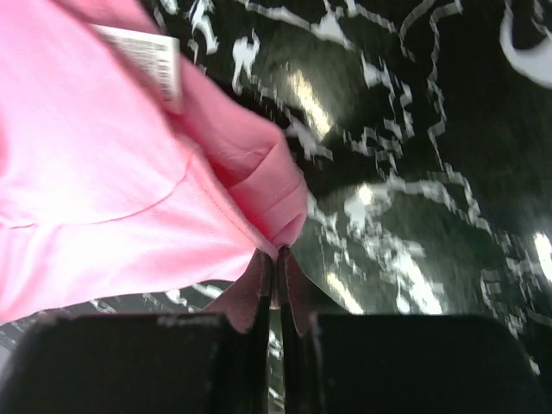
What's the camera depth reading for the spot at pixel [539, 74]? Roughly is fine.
10 centimetres
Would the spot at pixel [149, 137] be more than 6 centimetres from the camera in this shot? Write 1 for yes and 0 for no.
1
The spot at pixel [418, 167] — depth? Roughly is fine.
13 centimetres
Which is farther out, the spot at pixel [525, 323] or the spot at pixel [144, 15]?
the spot at pixel [525, 323]
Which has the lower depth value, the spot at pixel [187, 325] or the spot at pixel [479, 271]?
the spot at pixel [187, 325]
